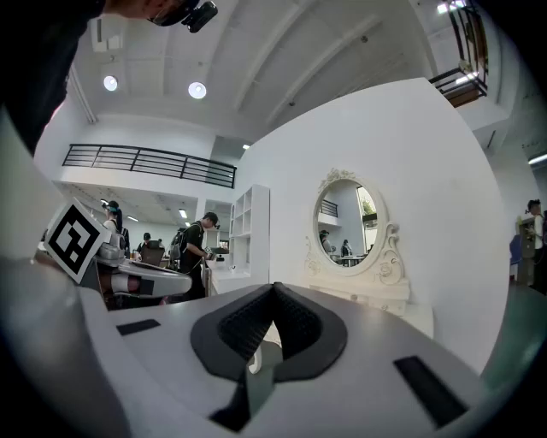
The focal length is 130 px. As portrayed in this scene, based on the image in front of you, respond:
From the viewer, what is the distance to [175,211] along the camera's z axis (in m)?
3.753

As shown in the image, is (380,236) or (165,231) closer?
(380,236)

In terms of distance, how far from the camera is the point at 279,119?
4011mm

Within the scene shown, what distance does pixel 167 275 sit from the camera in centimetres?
12.2

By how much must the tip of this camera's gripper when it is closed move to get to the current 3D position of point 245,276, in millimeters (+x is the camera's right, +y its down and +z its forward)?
(-314, 587, 1251)

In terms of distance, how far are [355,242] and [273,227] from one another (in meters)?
0.929

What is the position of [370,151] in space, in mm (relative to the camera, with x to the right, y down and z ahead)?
(594, -418, 640)

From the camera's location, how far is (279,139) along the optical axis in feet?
5.460

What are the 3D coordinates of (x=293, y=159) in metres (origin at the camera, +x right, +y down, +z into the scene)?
(0.206, -0.647, 1.319)

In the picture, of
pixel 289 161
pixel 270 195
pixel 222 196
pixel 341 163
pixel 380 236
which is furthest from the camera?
pixel 222 196

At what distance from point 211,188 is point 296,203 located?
9.254 ft

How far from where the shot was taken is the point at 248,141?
434.7cm

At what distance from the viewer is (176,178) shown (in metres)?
2.737

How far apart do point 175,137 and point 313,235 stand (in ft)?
16.655

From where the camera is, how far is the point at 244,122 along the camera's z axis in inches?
159.23

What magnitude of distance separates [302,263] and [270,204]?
34.25 inches

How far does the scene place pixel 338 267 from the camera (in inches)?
28.63

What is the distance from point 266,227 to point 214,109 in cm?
470.6

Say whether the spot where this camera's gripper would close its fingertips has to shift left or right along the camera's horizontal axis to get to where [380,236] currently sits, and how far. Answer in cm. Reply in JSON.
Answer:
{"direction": "right", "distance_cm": 54.5}

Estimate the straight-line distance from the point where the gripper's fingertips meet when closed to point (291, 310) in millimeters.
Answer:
36

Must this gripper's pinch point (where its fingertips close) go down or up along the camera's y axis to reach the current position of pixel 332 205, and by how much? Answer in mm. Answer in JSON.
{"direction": "up", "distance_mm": 151}

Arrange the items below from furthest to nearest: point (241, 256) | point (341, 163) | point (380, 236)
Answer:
point (241, 256) > point (341, 163) > point (380, 236)

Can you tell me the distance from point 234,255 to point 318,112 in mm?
2148

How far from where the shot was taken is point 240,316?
0.206ft

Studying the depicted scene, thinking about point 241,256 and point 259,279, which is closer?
point 259,279

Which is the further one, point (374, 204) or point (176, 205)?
point (176, 205)

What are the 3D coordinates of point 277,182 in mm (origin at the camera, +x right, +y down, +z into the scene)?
(35, -446, 1539)
